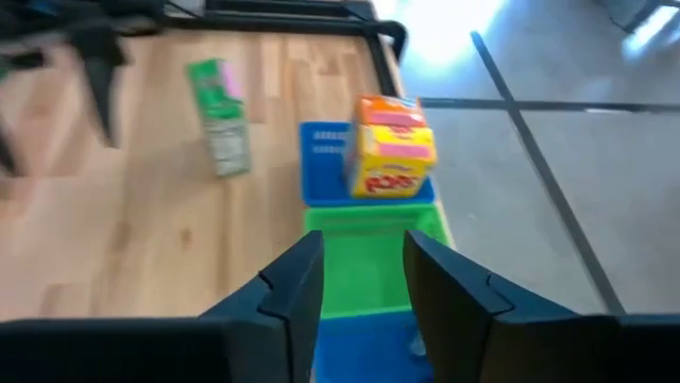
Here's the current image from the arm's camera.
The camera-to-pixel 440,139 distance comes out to 164.5cm.
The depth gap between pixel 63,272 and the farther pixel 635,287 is 104.9cm.
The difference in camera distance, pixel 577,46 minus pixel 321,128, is 184.3cm.
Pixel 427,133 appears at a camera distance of 34.5cm.
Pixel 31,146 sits 41.5cm from the camera.
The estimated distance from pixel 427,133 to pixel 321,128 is 13.8cm.
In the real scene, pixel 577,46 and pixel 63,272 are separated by 287.2cm, point to point.
